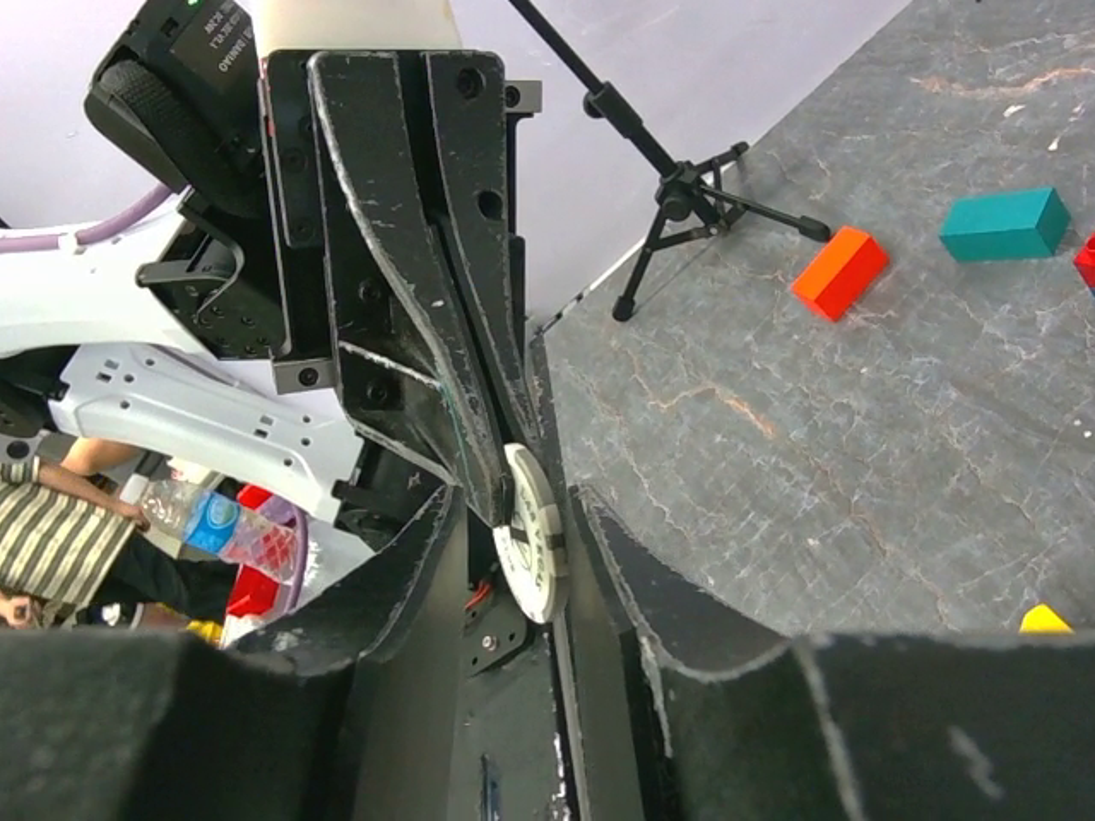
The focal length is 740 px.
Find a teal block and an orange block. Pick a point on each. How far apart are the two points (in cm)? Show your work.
Teal block: at (1003, 226), depth ≈ 37.3 cm
Orange block: at (851, 260), depth ≈ 44.4 cm
Difference across the image ≈ 4.7 cm
Depth difference = 44.4 - 37.3 = 7.1 cm
Straight-line distance = sqrt(difference across the image^2 + depth difference^2) = sqrt(4.7^2 + 7.1^2) = 8.5 cm
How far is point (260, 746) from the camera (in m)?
0.04
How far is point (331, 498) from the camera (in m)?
0.50
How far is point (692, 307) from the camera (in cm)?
58.0
